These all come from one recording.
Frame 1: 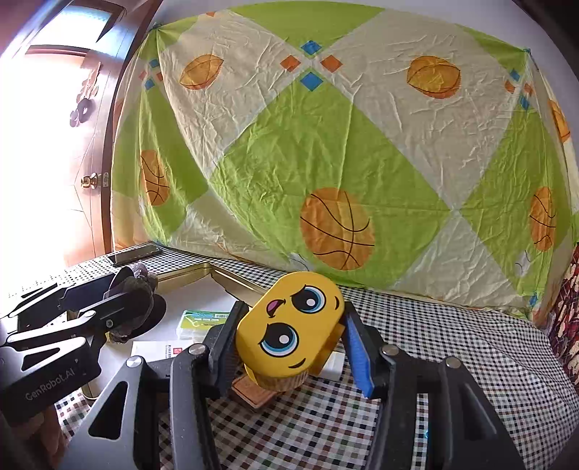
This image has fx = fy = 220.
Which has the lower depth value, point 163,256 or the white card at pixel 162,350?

the white card at pixel 162,350

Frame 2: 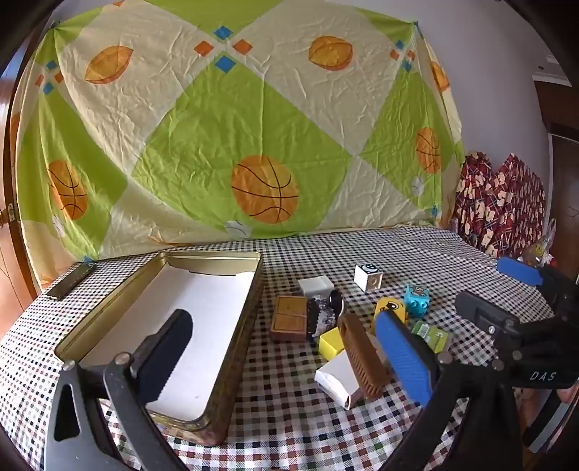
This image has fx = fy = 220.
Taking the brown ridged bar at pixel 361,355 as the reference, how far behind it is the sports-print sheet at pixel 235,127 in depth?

roughly 10.2 inches

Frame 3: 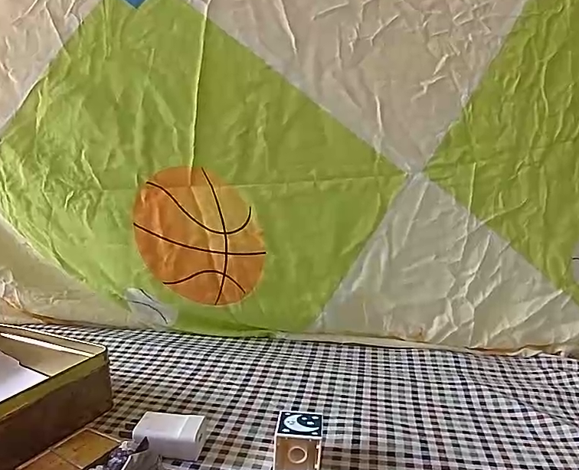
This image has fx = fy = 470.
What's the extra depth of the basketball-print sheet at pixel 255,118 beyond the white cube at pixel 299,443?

roughly 9.0 inches

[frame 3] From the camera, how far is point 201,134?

roughly 20.3 inches

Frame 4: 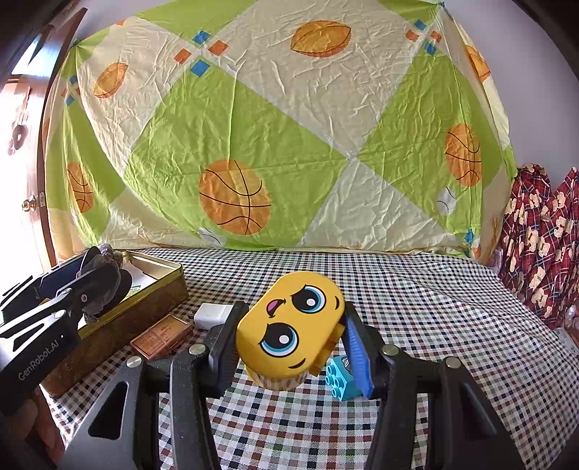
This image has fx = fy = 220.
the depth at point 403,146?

roughly 15.5 inches

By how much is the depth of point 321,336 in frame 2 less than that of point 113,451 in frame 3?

1.6 inches

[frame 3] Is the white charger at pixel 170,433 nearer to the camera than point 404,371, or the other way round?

the white charger at pixel 170,433

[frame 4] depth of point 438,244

roughly 17.9 inches

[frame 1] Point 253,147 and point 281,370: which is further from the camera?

point 253,147

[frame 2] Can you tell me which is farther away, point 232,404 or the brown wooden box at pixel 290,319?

the brown wooden box at pixel 290,319

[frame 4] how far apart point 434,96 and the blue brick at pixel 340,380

roughly 22.8 inches

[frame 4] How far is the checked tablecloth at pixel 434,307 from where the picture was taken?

roughly 11.1 inches

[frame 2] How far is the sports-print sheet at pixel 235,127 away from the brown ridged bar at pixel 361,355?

roughly 18.1 inches

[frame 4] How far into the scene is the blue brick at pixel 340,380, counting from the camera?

roughly 6.1 inches

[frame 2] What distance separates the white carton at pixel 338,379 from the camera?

roughly 6.3 inches

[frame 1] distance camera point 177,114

roughly 17.6 inches

